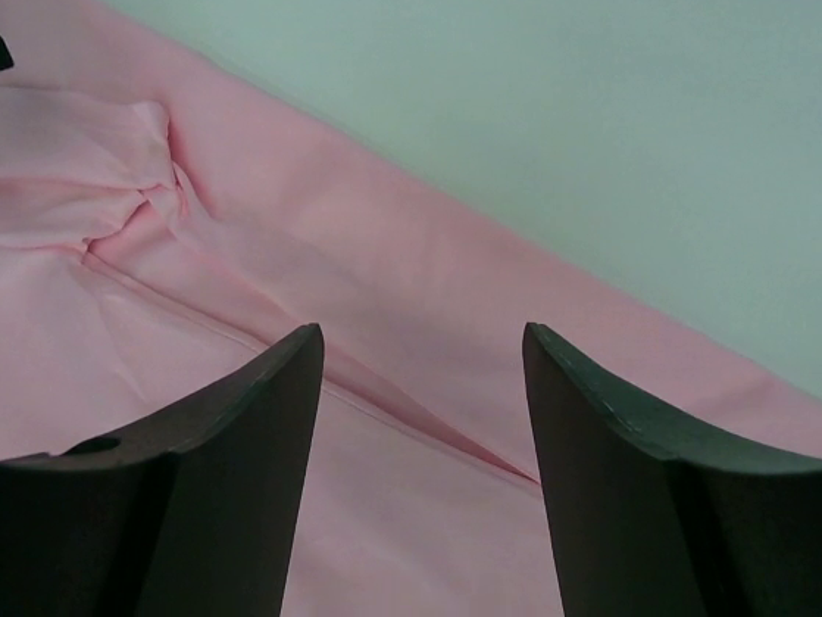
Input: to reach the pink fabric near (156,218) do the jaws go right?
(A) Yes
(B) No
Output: B
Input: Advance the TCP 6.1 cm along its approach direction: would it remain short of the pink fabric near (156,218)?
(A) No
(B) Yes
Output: B
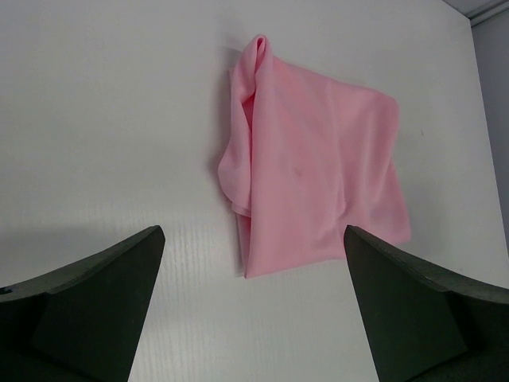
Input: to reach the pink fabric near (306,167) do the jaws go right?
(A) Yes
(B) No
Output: A
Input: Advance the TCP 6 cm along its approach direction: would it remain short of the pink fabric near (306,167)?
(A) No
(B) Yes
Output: B
